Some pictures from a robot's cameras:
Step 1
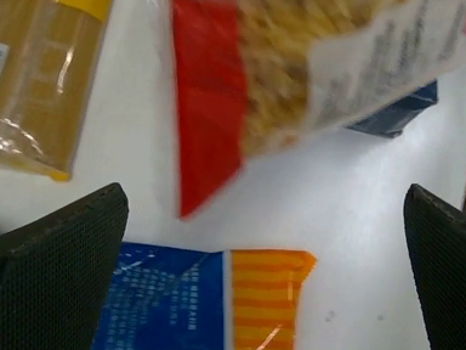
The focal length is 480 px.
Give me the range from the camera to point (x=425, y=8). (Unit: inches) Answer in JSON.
{"estimate_in": 5.9}
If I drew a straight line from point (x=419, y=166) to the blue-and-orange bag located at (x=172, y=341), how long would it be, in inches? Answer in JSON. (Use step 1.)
{"estimate_in": 9.9}
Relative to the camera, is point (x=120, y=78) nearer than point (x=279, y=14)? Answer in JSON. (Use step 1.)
{"estimate": false}
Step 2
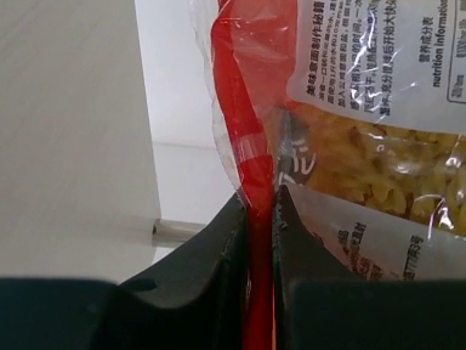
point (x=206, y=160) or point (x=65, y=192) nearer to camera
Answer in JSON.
{"estimate": "point (x=65, y=192)"}
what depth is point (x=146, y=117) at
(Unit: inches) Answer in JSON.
{"estimate_in": 14.6}
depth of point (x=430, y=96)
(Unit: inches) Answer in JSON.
{"estimate_in": 5.4}
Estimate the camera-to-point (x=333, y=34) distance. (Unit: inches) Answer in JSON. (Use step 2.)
{"estimate_in": 5.7}
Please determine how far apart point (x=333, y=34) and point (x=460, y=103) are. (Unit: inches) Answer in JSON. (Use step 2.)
{"estimate_in": 1.7}
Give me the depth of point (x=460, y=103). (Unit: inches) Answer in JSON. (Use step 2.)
{"estimate_in": 5.3}
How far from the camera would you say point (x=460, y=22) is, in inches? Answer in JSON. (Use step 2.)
{"estimate_in": 5.3}
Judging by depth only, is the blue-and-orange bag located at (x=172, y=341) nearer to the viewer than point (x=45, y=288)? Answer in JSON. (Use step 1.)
{"estimate": false}
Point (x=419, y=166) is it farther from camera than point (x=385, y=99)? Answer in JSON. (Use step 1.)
{"estimate": true}
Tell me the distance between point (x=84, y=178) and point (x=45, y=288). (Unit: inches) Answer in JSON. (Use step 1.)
{"estimate_in": 10.1}
